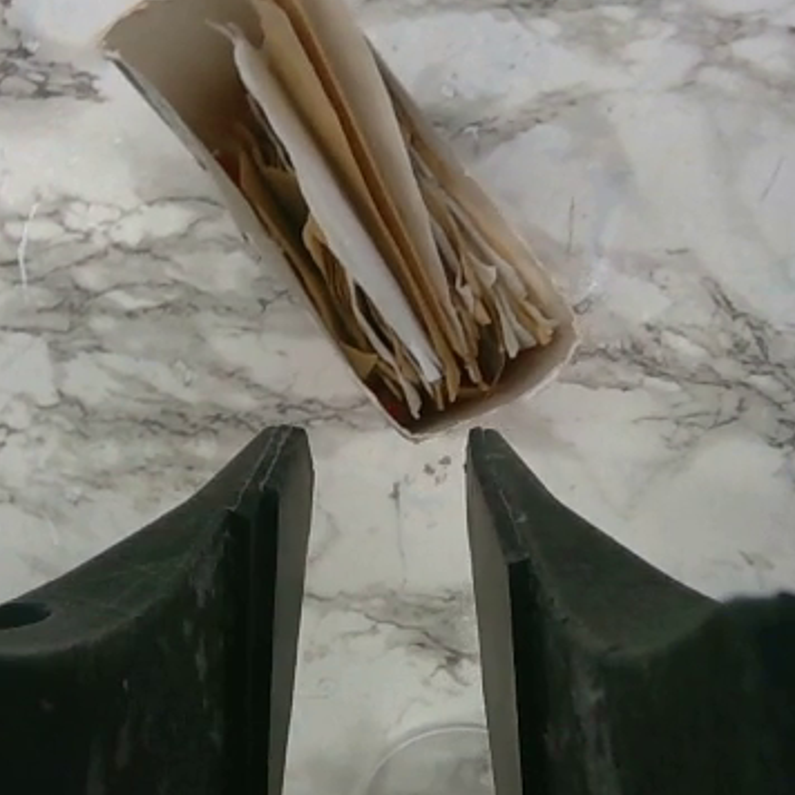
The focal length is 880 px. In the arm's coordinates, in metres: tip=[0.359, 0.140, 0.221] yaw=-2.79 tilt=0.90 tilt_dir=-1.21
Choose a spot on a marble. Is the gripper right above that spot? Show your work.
Marble: pixel (776, 56)
Spot straight below the gripper: (403, 421)
Offset right in the picture ≈ 0.148 m
Offset up in the picture ≈ 0.137 m
Picture right, in the arm's axes = (cos(yaw), sin(yaw)) = (cos(-2.79), sin(-2.79)) = (-0.939, -0.344)
Picture up, in the arm's axes = (-sin(yaw), cos(yaw)) = (0.344, -0.939)
Move = offset right × picture right + offset up × picture up = 0.148 × (-0.939, -0.344) + 0.137 × (0.344, -0.939) = (-0.092, -0.180) m
New position = tip + move = (0.359, 0.140) + (-0.092, -0.180) = (0.267, -0.040) m
Length of the move = √((-0.092)² + (-0.180)²) = 0.202 m
Lined up (within 0.02 m)? 0.202 ≥ 0.02, so no
